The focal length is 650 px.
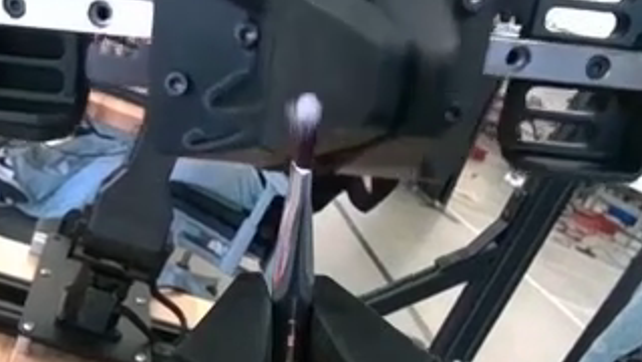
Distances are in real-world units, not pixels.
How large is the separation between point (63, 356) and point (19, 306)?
0.07 metres

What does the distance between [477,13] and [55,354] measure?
554 millimetres

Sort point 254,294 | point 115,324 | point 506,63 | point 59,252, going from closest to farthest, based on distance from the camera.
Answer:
point 254,294, point 506,63, point 115,324, point 59,252

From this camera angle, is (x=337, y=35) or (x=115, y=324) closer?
(x=337, y=35)

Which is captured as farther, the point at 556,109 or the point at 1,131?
the point at 556,109

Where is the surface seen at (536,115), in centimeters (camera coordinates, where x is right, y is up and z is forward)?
(5.7, 1.7, 18.7)

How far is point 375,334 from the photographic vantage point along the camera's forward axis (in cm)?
8.2

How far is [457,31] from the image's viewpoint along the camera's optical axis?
0.484ft

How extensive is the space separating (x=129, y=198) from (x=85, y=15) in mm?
421

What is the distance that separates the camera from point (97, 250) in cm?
56.3

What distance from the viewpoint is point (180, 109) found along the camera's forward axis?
146mm

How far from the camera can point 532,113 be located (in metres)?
0.19

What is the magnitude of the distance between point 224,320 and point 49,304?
594mm

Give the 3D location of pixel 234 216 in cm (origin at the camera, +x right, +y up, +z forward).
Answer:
(-29.9, -12.1, 219.9)

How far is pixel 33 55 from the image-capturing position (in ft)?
0.52

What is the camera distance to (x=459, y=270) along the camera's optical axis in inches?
26.92

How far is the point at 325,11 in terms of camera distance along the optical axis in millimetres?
102

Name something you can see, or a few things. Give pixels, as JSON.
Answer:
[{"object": "thin paintbrush", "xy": [292, 218]}]
